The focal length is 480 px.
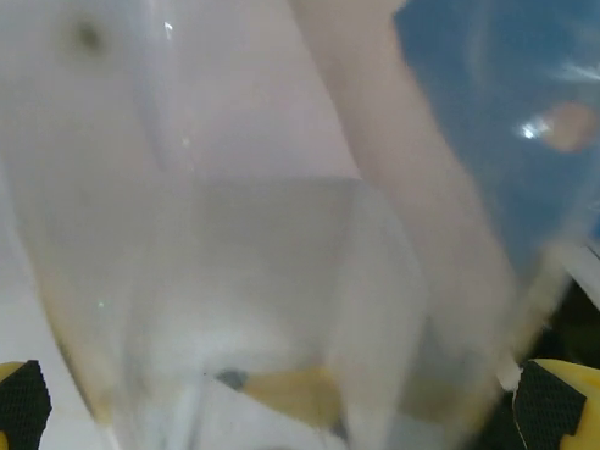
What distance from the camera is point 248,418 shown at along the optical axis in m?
0.426

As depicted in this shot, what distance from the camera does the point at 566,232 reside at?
25.09 inches

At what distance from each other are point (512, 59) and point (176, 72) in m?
0.424

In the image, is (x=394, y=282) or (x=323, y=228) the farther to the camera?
(x=394, y=282)

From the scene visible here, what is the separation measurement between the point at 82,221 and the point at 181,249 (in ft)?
0.306

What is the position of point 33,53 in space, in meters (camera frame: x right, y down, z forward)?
(-0.217, -0.140, 0.370)

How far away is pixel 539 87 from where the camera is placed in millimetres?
611

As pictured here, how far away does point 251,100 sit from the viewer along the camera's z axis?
0.575m

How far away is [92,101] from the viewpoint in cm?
40.1

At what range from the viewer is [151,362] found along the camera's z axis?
1.230ft

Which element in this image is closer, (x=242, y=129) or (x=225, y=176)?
(x=225, y=176)

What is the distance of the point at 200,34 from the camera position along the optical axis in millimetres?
537

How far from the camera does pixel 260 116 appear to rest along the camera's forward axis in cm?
57.8

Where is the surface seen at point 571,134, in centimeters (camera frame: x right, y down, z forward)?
(33.5, -11.2, 60.6)

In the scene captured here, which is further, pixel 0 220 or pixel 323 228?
pixel 323 228

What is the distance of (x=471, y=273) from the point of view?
2.357 feet

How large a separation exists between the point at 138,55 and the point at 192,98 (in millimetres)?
68

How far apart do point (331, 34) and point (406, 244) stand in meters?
0.347

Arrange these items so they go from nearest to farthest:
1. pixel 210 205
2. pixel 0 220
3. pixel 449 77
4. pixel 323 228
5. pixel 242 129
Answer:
pixel 0 220 < pixel 210 205 < pixel 242 129 < pixel 323 228 < pixel 449 77

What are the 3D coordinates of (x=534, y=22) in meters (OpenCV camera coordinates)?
(0.288, -0.249, 0.595)

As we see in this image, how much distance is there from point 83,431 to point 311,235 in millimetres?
334

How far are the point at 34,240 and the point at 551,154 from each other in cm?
59.5

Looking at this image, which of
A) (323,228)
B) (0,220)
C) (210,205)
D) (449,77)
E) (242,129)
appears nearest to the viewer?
(0,220)
